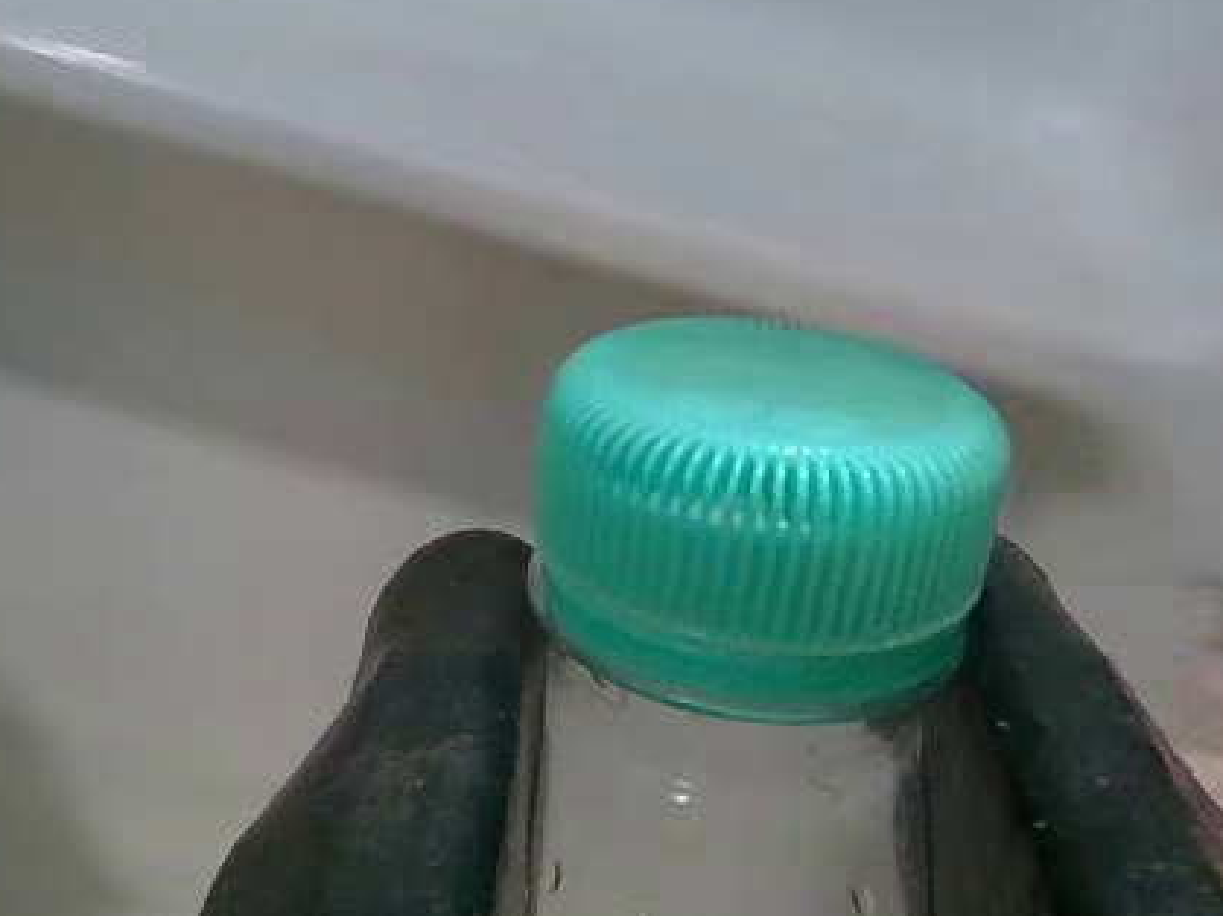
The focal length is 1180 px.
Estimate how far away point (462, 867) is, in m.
0.060
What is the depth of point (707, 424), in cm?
7.0
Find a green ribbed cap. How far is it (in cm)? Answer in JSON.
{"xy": [766, 509], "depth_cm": 6.7}
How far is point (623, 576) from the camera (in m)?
0.071
